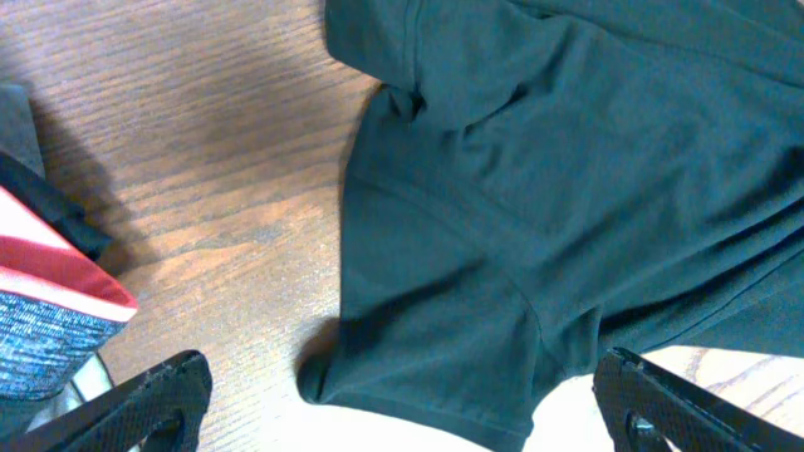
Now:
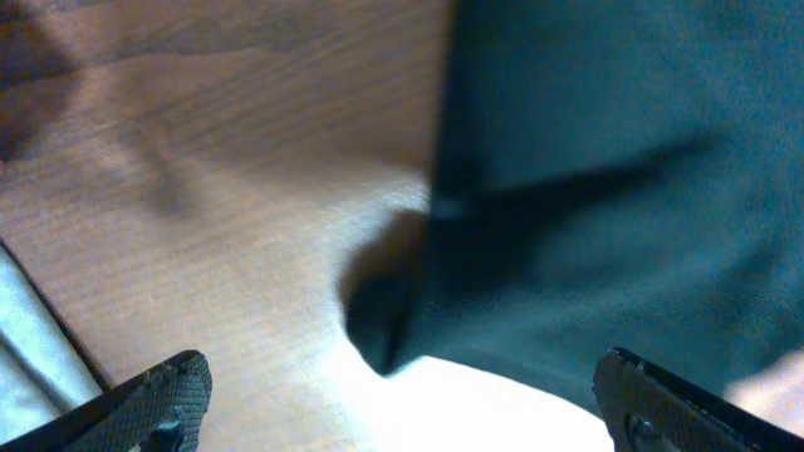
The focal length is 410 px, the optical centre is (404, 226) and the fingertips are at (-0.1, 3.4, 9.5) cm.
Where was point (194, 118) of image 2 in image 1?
[215, 279]
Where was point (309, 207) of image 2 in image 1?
[276, 321]
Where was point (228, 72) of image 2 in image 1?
[234, 255]
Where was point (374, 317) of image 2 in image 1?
[311, 371]
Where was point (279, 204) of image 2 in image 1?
[258, 321]
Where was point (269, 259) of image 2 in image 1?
[253, 353]
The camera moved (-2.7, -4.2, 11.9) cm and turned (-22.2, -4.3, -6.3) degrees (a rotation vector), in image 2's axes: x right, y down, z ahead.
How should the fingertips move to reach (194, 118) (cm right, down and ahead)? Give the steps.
Same point in image 1: (215, 279)
Lens distortion: small
With the camera's turn undone = (215, 279) rotated by (22.2, 4.3, 6.3) degrees = (250, 99)
Parallax in x = 250 - 194 = 56 px
Pixels from centre = 250 - 404 = -154 px
Depth = (focal length * move right - pixels from centre * move ahead) / parallax = (410 * (-2.7) - (-154) * 11.9) / 56 = (-1107 - (-1832.6)) / 56 = 725.6 / 56 = 13.0 cm
Right of the camera = (x - centre x) * depth / focal length = (194 - 404) * 13.0 / 410 = -6.7 cm
Down from the camera = (y - centre y) * depth / focal length = (118 - 226) * 13.0 / 410 = -3.4 cm
From the fingertips = (right, down, depth) - fingertips = (-6.7, -3.4, 13.0) - (-0.1, 3.4, 9.5) = (-6.6, -6.8, 3.5) cm
Between the fingers? no
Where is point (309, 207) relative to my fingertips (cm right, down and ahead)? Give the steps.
Same point in image 1: (276, 321)
Lens distortion: small
With the camera's turn undone = (276, 321) rotated by (22.2, 4.3, 6.3) degrees = (309, 147)
Parallax in y = 147 - 207 = -60 px
Pixels from centre = 147 - 226 = -79 px
Depth = (focal length * move down - pixels from centre * move ahead) / parallax = (410 * (-4.2) - (-79) * 11.9) / (-60) = (-1722 - (-940.1)) / (-60) = -781.9 / (-60) = 13.0 cm
Right of the camera = (x - centre x) * depth / focal length = (309 - 404) * 13.0 / 410 = -3.0 cm
Down from the camera = (y - centre y) * depth / focal length = (207 - 226) * 13.0 / 410 = -0.6 cm
From the fingertips = (right, down, depth) - fingertips = (-3.0, -0.6, 13.0) - (-0.1, 3.4, 9.5) = (-2.9, -4.0, 3.5) cm
Between the fingers? no
